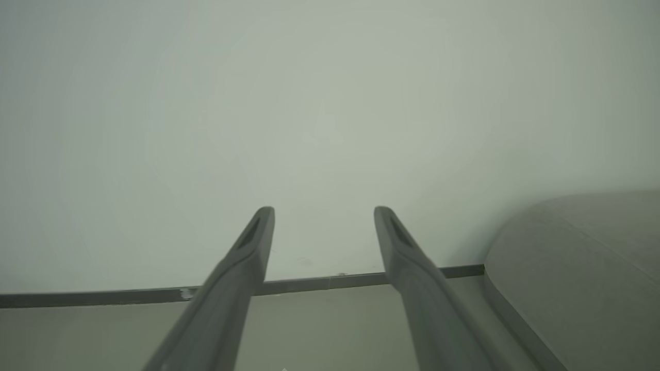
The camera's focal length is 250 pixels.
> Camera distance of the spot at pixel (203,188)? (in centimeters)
approx. 44.7 cm
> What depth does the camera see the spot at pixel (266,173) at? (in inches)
approx. 17.6 in
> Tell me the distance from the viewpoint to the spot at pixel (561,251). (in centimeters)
approx. 46.2 cm
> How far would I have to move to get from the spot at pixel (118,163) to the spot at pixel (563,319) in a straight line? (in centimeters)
approx. 83.6 cm
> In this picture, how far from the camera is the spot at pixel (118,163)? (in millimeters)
approx. 399 mm
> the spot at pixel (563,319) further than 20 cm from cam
yes
